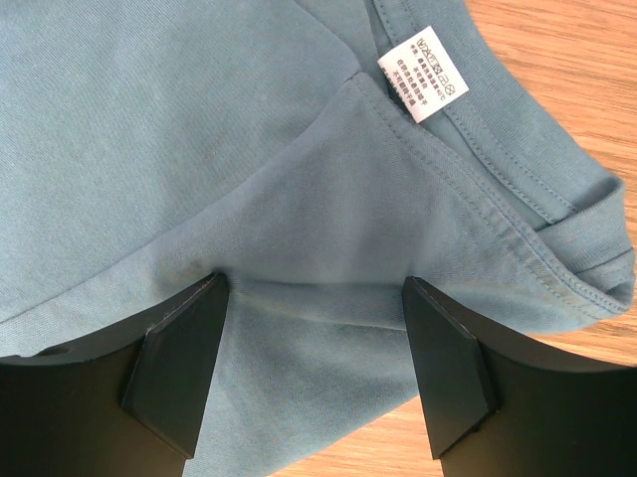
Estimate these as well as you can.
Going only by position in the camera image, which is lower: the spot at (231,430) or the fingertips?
the spot at (231,430)
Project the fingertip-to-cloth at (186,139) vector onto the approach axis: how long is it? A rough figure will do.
3 centimetres
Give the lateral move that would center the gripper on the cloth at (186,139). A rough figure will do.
5 centimetres left
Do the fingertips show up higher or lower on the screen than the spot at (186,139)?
lower
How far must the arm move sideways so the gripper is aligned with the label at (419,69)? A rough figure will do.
4 centimetres right
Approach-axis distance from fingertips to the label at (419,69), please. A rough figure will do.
5 centimetres
